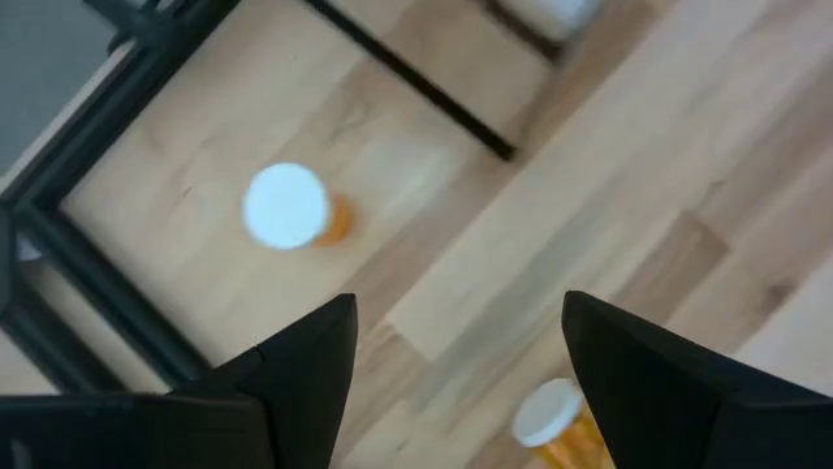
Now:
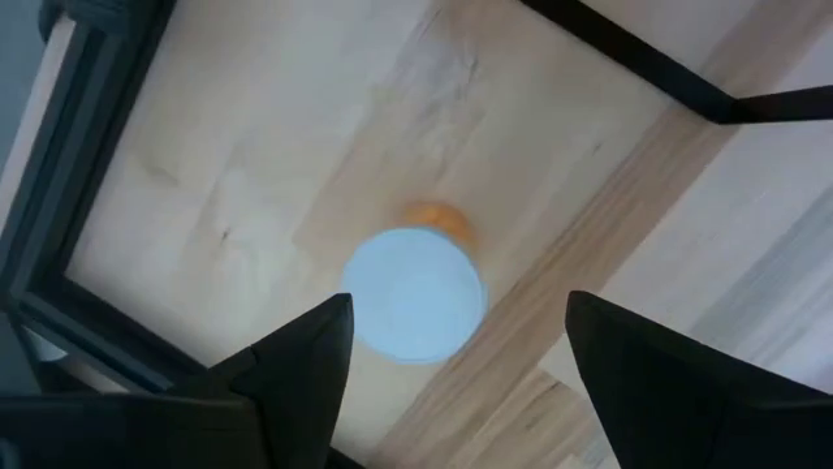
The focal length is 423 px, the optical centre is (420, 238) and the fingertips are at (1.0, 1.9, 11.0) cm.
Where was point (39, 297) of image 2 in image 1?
[38, 210]
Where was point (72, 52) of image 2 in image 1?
[126, 58]
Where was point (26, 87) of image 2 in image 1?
[87, 77]
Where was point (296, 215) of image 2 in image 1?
[239, 184]
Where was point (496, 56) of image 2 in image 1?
[382, 108]
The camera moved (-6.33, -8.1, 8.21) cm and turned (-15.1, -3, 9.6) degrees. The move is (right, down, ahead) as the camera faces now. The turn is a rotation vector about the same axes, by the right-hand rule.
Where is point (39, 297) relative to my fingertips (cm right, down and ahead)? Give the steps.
In image 1: (38, 210)
Lens distortion: small
With the camera's turn undone = (38, 210) rotated by (15.1, 3, -9.6) degrees = (56, 161)
Disparity in y = 161 - 297 = -136 px
Pixels from centre = 161 - 238 = -77 px
Depth = (focal length · move down - pixels from centre · move ahead) / disparity = (423 · (-8.1) - (-77) · 8.21) / (-136) = (-3426.3 - (-632.17)) / (-136) = -2794.13 / (-136) = 20.5 cm
Right of the camera ≈ -18.7 cm
Down from the camera ≈ 2.9 cm
Offset = (right, down, depth) - fingertips = (-18.7, 2.9, 20.5) - (1.0, 1.9, 11.0) = (-19.7, 1.0, 9.5) cm
Is that point where the fingertips would close? no
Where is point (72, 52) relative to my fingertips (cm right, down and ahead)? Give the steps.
In image 1: (126, 58)
Lens distortion: small
With the camera's turn undone = (126, 58) rotated by (15.1, 3, -9.6) degrees = (80, -23)
Disparity in y = -23 - 52 = -75 px
Pixels from centre = -23 - 238 = -261 px
Depth = (focal length · move down - pixels from centre · move ahead) / disparity = (423 · (-8.1) - (-261) · 8.21) / (-75) = (-3426.3 - (-2142.81)) / (-75) = -1283.49 / (-75) = 17.1 cm
Right of the camera ≈ -14.3 cm
Down from the camera ≈ -7.7 cm
Offset = (right, down, depth) - fingertips = (-14.3, -7.7, 17.1) - (1.0, 1.9, 11.0) = (-15.3, -9.6, 6.1) cm
Is that point where the fingertips would close? no
